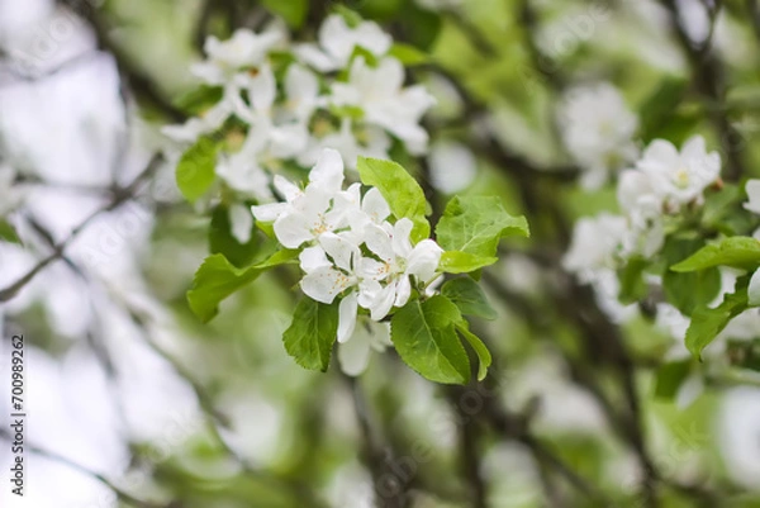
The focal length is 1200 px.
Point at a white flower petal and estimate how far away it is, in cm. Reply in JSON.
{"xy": [355, 352], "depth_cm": 44.3}
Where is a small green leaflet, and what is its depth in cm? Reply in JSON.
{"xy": [226, 281], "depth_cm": 42.9}
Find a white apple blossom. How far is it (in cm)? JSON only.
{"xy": [352, 255], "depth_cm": 40.9}
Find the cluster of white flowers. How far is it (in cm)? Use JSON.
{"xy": [305, 101], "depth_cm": 51.8}
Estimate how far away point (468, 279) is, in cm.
41.8
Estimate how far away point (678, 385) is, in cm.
54.7
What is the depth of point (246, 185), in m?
0.50
